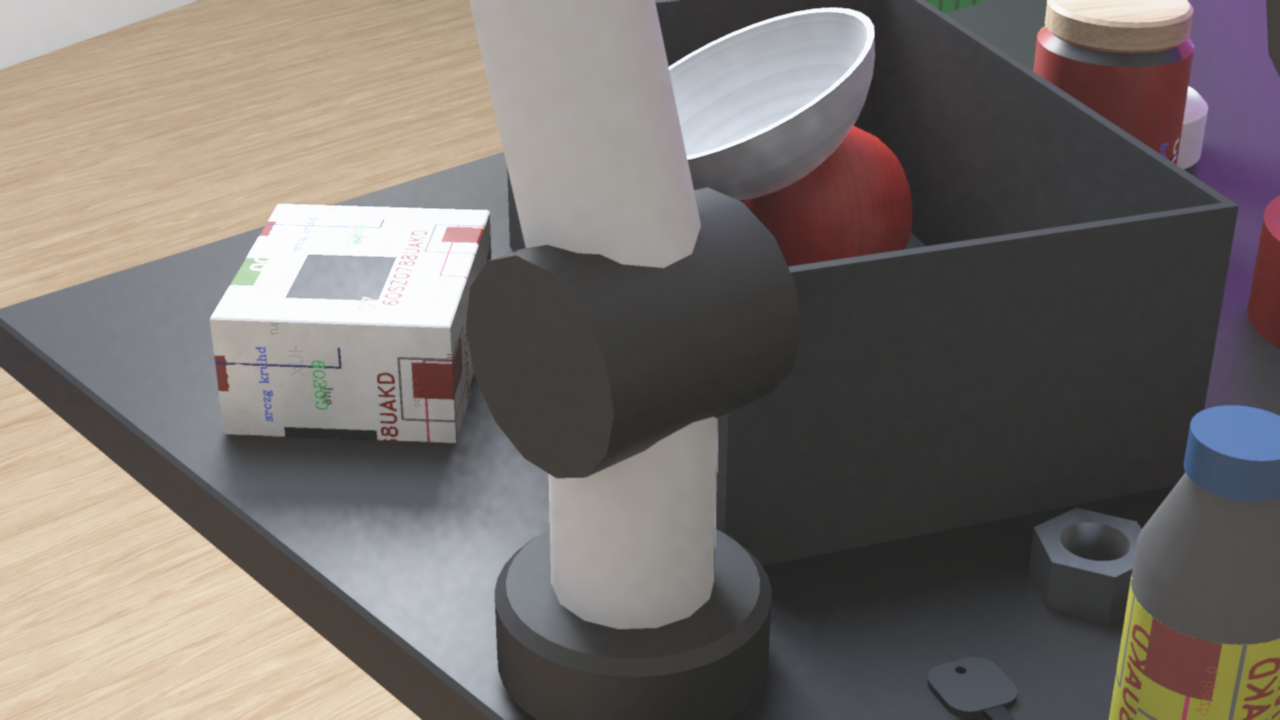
From the camera's viewpoint, is the key at (973, 689) closer in than the box at (351, 324)?
Yes
Guess how far the surface at (994, 440) is from the lens.
Somewhere near 70.1 cm.
Judging from the image, how far is the box at (351, 324) from the surface at (994, 440)?
Roughly 25.6 cm.
How far would I have to move to get from the surface at (222, 417) to the key at (973, 689) in a straight line?
About 33.1 cm.
Estimate how far from the lens the nut at (1084, 564) is.
That's 65.9 cm.
